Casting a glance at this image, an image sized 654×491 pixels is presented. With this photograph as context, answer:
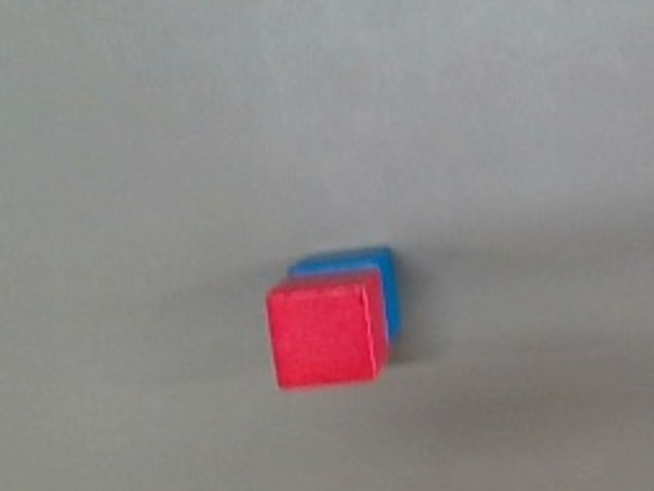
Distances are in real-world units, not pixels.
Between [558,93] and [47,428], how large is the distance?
36.2 centimetres

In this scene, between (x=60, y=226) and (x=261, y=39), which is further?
(x=60, y=226)

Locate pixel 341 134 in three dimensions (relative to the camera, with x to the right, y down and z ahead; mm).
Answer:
(9, -63, 565)

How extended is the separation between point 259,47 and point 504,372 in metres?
0.23

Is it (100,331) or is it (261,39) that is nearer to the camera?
(261,39)

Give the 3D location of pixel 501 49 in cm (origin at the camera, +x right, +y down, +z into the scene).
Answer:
(9.7, -10.9, 54.0)

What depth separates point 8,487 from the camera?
637 mm

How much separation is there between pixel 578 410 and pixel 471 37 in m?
0.22

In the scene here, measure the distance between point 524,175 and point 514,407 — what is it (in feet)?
0.45

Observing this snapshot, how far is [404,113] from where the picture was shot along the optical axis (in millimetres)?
556

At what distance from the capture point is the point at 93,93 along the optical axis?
0.59 metres

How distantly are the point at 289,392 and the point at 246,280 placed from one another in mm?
71

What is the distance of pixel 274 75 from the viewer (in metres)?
0.57

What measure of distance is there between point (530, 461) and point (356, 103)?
0.760 feet

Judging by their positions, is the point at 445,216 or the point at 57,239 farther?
the point at 57,239

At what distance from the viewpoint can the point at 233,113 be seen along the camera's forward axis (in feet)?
1.89

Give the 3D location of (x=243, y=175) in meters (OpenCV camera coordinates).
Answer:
(-0.045, -0.040, 0.579)

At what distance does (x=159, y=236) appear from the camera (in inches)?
23.40

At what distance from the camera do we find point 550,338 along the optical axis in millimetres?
561

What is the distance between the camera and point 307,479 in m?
0.60

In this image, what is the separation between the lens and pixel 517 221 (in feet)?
1.82
